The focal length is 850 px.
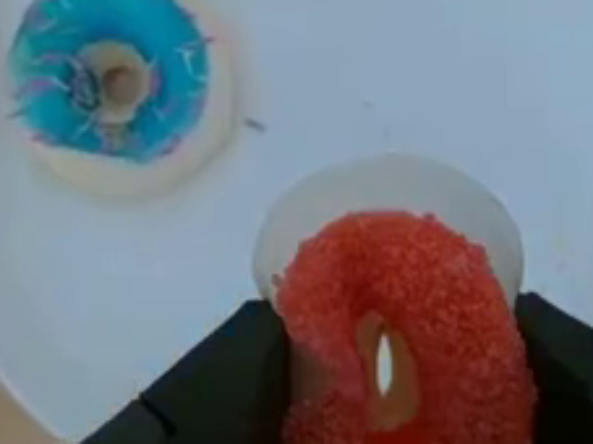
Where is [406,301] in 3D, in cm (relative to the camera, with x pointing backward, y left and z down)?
(-9.1, -1.2, 0.8)

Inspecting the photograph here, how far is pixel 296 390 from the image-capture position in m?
0.091

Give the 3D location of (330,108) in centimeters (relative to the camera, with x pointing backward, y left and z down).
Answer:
(-20.7, -0.8, -2.8)

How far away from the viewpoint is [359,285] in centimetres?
9.4

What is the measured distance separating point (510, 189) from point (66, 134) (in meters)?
0.107

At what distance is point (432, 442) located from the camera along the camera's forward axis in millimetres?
88

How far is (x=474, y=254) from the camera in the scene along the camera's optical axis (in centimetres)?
9.5

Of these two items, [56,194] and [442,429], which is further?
[56,194]

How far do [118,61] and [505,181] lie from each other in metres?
0.098

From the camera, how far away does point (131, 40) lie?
0.611 ft

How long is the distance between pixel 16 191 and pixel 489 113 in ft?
0.381

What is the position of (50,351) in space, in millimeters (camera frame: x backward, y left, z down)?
(-200, 57, 30)

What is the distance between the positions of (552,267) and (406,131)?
5.0 centimetres

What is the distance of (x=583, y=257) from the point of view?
0.692 ft

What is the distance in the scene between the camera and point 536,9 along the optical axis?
0.679ft

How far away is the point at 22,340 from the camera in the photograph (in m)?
0.196

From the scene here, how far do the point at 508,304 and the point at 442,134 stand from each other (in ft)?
0.378

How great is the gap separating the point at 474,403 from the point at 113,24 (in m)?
0.130

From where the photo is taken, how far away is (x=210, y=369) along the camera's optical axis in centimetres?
8.2

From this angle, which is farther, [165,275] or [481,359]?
[165,275]
